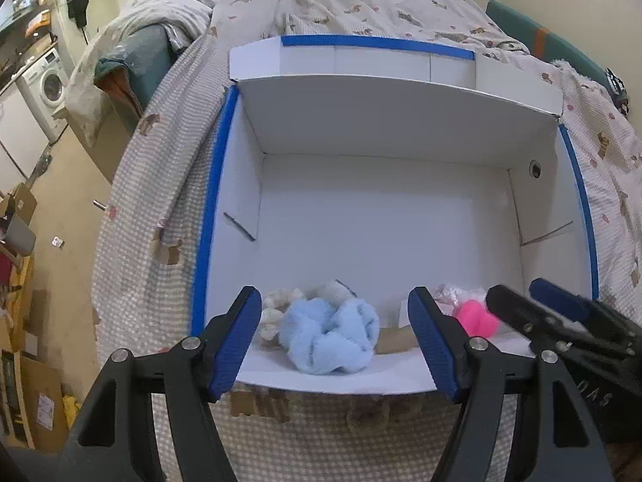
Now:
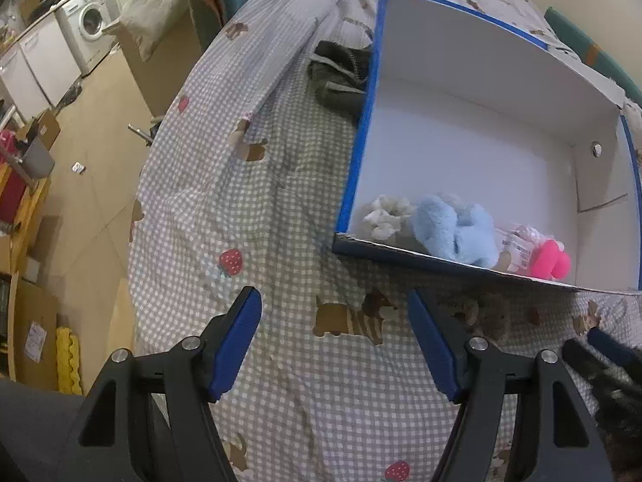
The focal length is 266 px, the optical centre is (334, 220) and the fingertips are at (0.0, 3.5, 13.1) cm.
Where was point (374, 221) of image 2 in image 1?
[262, 322]
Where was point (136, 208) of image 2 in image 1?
[94, 313]
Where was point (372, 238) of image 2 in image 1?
[261, 340]
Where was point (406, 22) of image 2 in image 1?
[274, 103]
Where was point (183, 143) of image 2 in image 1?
[118, 251]
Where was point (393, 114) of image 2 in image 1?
[285, 197]
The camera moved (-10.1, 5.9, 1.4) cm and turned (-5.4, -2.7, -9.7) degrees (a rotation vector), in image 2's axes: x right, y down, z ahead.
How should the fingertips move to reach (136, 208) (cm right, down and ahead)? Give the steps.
Same point in image 1: (94, 313)
Lens distortion: too large to triangulate
Depth by eye ≈ 23.1 cm
Right of the camera ≈ -21.6 cm
Down from the camera ≈ -1.2 cm
From the fingertips = (right, down, depth) − fingertips = (-21.6, -1.2, 23.1) − (0.0, 3.5, 13.1) = (-21.6, -4.7, 10.0) cm
Between the fingers? no
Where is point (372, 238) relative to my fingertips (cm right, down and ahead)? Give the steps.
Same point in image 1: (261, 340)
Lens distortion: too large to triangulate
Depth by eye ≈ 22.2 cm
Right of the camera = (x − centre x) × depth ÷ focal length = (372 − 334) × 22.2 ÷ 266 = 3.2 cm
Down from the camera = (y − centre y) × depth ÷ focal length = (238 − 220) × 22.2 ÷ 266 = 1.5 cm
From the fingertips = (right, down, depth) − fingertips = (3.2, 1.5, 22.2) − (0.0, 3.5, 13.1) = (3.2, -2.0, 9.1) cm
Between the fingers? no
